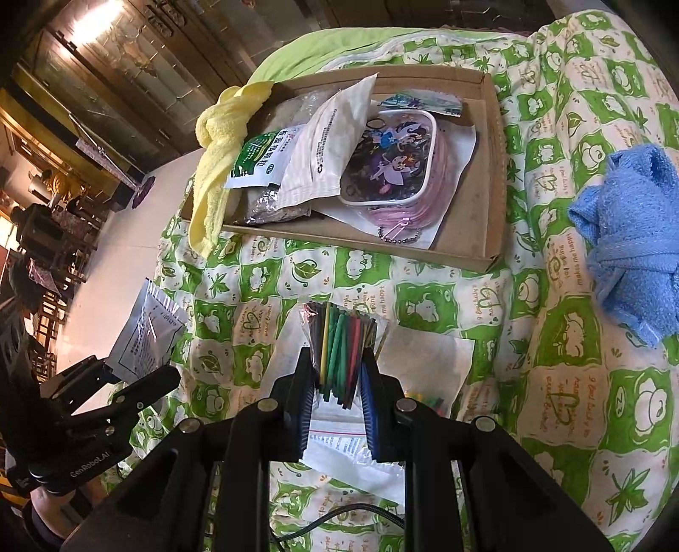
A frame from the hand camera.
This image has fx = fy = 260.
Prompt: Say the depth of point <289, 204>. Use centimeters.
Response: around 18.2 cm

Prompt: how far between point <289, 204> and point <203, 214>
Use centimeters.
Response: around 9.5 cm

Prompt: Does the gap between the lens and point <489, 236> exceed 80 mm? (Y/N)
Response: Y

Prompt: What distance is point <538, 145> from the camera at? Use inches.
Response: around 5.8 in

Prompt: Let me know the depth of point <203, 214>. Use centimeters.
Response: around 21.4 cm

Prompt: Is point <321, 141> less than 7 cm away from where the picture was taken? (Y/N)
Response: N

